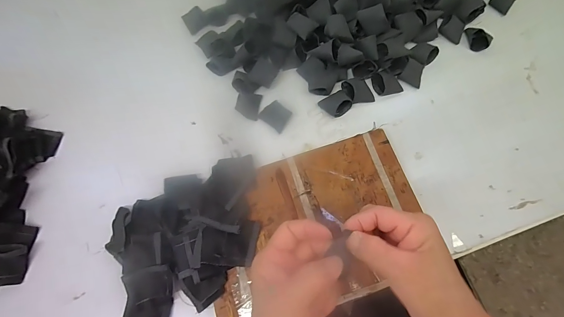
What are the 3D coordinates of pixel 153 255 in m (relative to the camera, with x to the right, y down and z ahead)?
(-0.150, 0.113, 0.335)

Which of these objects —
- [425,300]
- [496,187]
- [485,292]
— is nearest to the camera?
[425,300]

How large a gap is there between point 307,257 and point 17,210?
397 millimetres

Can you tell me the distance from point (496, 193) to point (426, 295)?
243 mm

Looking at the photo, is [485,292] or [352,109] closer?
[352,109]

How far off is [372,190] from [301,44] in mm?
236

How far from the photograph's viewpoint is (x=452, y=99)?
0.401 meters

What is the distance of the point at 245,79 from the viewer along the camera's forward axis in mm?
404

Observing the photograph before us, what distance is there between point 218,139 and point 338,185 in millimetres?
183

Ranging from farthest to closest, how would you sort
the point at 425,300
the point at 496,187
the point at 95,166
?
the point at 95,166, the point at 496,187, the point at 425,300

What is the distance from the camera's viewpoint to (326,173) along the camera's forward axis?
363mm

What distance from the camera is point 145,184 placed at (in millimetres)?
392

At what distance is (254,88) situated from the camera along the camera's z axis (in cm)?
41.1

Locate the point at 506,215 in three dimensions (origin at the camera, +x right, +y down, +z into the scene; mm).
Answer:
(288, 74, 347)

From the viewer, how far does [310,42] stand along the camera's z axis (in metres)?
0.421

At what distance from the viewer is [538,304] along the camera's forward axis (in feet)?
3.131

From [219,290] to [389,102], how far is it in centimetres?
33.8

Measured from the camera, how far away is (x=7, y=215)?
36.7 cm

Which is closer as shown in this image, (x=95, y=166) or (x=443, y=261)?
(x=443, y=261)

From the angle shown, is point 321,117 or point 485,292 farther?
point 485,292

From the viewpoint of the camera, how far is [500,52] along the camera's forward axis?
0.417 metres

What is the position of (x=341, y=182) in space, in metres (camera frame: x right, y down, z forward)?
(0.079, 0.031, 0.358)

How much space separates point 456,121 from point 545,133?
4.72 inches
